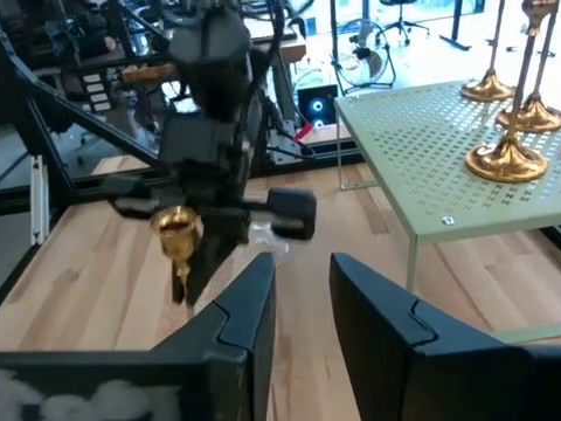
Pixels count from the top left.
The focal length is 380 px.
### For my depth test, please say which of the spot at pixel (82, 70) and the spot at pixel (277, 262) is the farther object.
That's the spot at pixel (82, 70).

### Which is further into the scene, the spot at pixel (485, 96) or the spot at pixel (533, 191)?
The spot at pixel (485, 96).

### farther from camera: the spot at pixel (368, 121) than the spot at pixel (430, 171)? True or false?
True

### Now find how far the spot at pixel (430, 171) is from the spot at pixel (277, 262). (in centimetres)
I'd say 23.1 centimetres.

### the depth at the spot at pixel (397, 278)? (in centimetres)
45.7 centimetres or so.

### In the actual world, the spot at pixel (368, 121) is how far from the spot at pixel (533, 191)? (in centimetres)
About 21.2 centimetres, straight-line.

